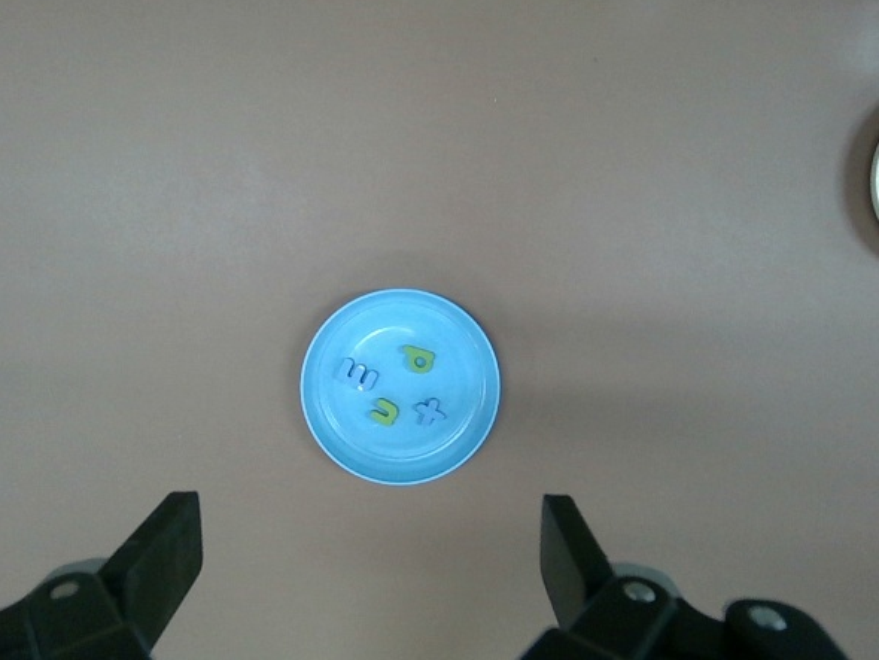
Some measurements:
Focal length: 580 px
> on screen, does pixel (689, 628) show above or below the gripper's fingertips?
below
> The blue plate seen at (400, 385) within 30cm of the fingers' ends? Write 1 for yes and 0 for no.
0
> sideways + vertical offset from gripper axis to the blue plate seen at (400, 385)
right by 0.2cm / down by 5.5cm
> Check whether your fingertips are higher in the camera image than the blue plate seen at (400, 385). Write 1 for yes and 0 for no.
0
